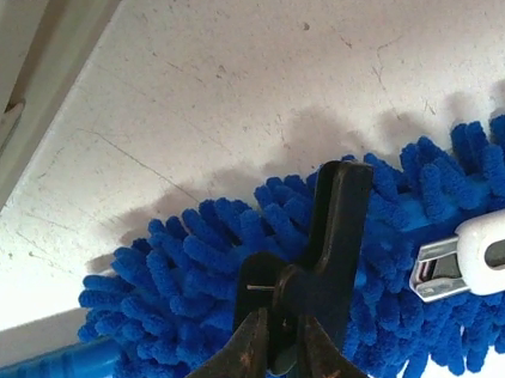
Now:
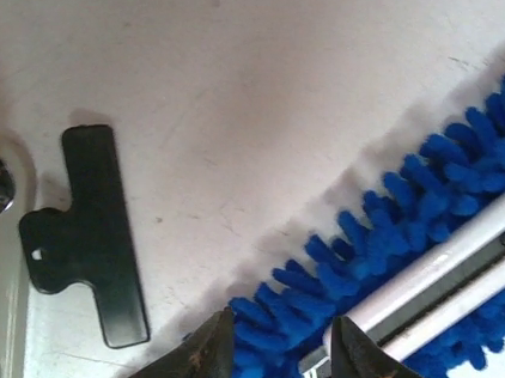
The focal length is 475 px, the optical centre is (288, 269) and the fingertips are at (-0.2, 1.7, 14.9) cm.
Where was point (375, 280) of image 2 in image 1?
out of view
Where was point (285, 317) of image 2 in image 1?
[431, 188]
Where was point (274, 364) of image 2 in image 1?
[385, 241]
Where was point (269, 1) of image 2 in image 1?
out of view
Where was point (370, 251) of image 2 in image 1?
out of view
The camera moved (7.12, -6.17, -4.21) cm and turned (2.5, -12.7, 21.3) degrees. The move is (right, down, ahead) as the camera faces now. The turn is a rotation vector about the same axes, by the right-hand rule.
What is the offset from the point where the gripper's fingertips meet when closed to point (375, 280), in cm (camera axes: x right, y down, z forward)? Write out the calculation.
In image 1: out of view, so can't triangulate
Depth by eye ≈ 19.2 cm
Right of the camera = (x - centre x) · depth / focal length = (375 - 288) · 19.2 / 475 = 3.5 cm
Down from the camera = (y - centre y) · depth / focal length = (280 - 269) · 19.2 / 475 = 0.4 cm
From the fingertips = (right, down, depth) - fingertips = (3.5, 0.4, 19.2) - (-0.2, 1.7, 14.9) = (3.7, -1.3, 4.3) cm
Would closing now pinch that exact spot? no
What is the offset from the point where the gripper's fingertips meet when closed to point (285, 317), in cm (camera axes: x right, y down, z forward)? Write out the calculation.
In image 1: (431, 188)
Lens distortion: small
With the camera's turn undone = (431, 188) rotated by (-2.5, 12.7, -21.3) degrees = (511, 132)
Disparity in x = 511 - 285 = 226 px
Pixels from centre = 511 - 288 = 223 px
Depth = (focal length · move right - pixels from centre · move ahead) / disparity = (475 · 7.12 - 223 · (-4.21)) / 226 = (3382 - (-938.83)) / 226 = 4320.83 / 226 = 19.1 cm
Right of the camera = (x - centre x) · depth / focal length = (285 - 288) · 19.1 / 475 = -0.1 cm
Down from the camera = (y - centre y) · depth / focal length = (317 - 269) · 19.1 / 475 = 1.9 cm
From the fingertips = (right, down, depth) - fingertips = (-0.1, 1.9, 19.1) - (-0.2, 1.7, 14.9) = (0.1, 0.2, 4.2) cm
Would closing now pinch that exact spot? no
